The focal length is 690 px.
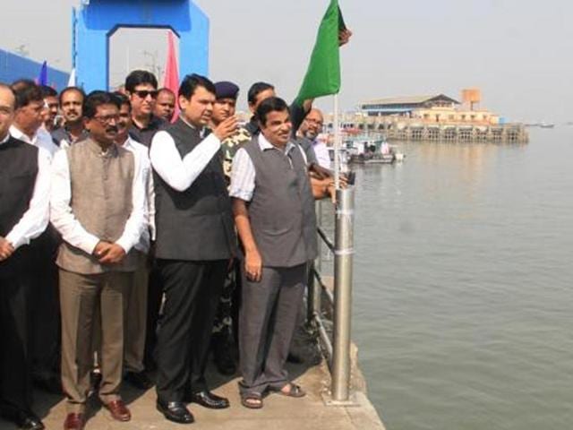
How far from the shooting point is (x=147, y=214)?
3385 mm

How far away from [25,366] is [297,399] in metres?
1.41

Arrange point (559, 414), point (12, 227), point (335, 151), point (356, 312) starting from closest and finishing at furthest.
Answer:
point (12, 227)
point (335, 151)
point (559, 414)
point (356, 312)

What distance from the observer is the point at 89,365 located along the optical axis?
3342 mm

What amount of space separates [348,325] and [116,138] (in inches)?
61.3

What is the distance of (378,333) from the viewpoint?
34.1ft

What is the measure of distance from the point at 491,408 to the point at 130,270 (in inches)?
236

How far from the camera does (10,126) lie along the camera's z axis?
3225 millimetres

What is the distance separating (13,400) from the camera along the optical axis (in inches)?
128

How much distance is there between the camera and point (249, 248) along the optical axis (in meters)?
3.52

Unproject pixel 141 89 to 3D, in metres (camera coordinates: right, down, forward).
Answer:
(-0.85, -0.74, 4.04)

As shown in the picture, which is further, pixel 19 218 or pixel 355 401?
pixel 355 401

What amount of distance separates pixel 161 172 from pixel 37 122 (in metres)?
0.75

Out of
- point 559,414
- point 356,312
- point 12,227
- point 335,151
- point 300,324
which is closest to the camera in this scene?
point 12,227

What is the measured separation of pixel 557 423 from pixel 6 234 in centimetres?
676

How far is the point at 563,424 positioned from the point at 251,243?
579 centimetres

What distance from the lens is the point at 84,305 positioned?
322 centimetres

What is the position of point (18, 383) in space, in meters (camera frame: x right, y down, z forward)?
(-1.27, 0.80, 3.24)

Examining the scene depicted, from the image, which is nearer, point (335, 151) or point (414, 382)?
point (335, 151)

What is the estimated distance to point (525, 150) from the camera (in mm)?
76625

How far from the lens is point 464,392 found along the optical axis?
8414 mm

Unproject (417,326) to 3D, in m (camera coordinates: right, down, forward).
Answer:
(2.07, 1.76, 10.84)

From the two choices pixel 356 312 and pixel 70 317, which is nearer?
pixel 70 317
